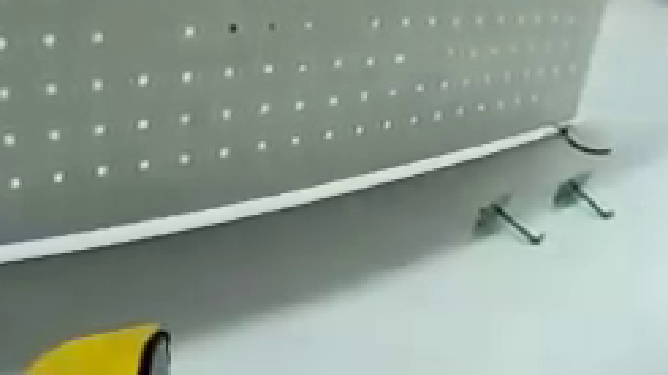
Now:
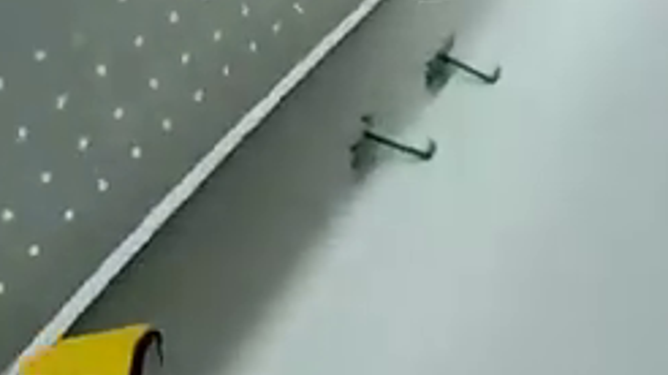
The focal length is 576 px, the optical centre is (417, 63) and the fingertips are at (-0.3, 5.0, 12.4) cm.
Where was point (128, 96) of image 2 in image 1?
[311, 98]
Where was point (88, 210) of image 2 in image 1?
[241, 158]
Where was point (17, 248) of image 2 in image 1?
[173, 149]
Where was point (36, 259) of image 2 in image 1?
[183, 166]
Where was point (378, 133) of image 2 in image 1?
[506, 211]
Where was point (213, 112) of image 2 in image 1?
[365, 148]
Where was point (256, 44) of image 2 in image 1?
[418, 119]
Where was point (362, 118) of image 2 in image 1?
[501, 195]
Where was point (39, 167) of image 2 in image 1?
[225, 103]
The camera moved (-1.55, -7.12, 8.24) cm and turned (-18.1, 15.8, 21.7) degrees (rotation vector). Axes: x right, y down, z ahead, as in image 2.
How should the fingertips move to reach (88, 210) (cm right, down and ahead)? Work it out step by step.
Same point in image 1: (241, 158)
Lens distortion: too large to triangulate
Depth by eye ≈ 24.4 cm
Right of the camera ≈ -16.3 cm
Down from the camera ≈ 7.2 cm
Offset = (right, down, depth) − fingertips = (-16.3, 7.2, 24.4) − (-0.3, 5.0, 12.4) = (-16.0, 2.2, 12.0) cm
Would the fingertips close on that exact spot? no
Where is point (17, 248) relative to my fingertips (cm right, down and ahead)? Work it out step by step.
Same point in image 1: (173, 149)
Lens distortion: too large to triangulate
Depth by eye ≈ 20.4 cm
Right of the camera ≈ -18.1 cm
Down from the camera ≈ 8.4 cm
Offset = (right, down, depth) − fingertips = (-18.1, 8.4, 20.4) − (-0.3, 5.0, 12.4) = (-17.8, 3.4, 8.0) cm
Would the fingertips close on that exact spot? no
